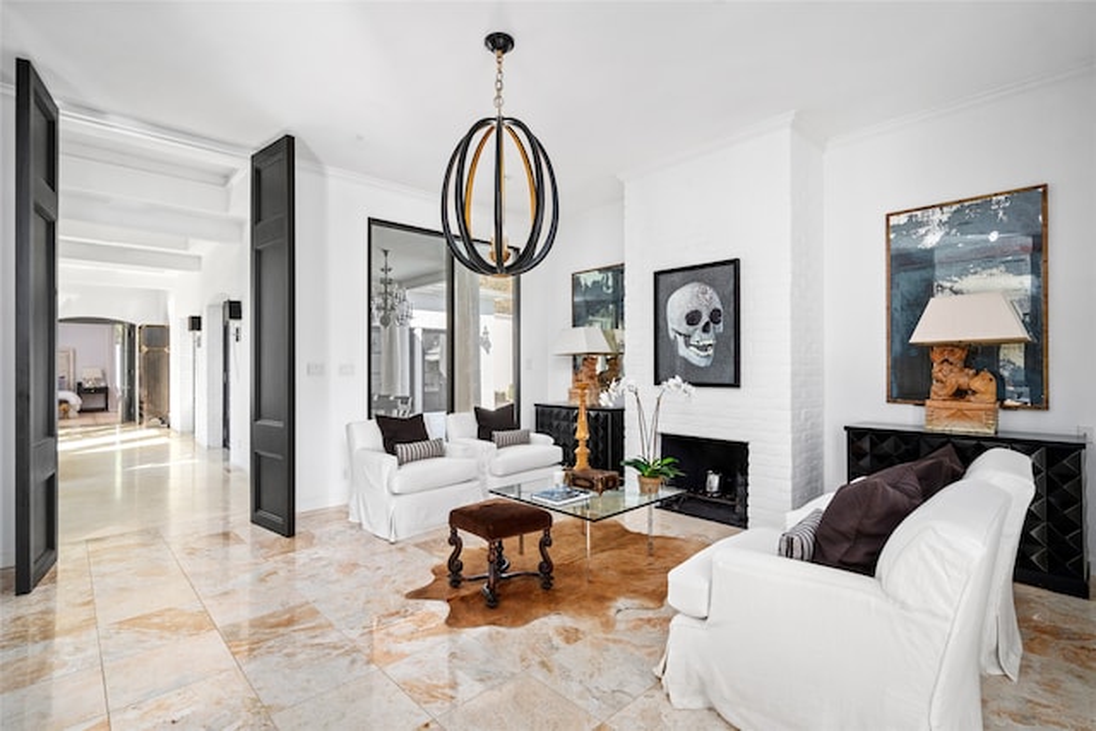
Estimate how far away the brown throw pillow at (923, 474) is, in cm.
215.8
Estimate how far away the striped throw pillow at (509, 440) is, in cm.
494.1
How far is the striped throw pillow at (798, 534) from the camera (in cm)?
196.2
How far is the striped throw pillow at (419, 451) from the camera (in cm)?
435.2
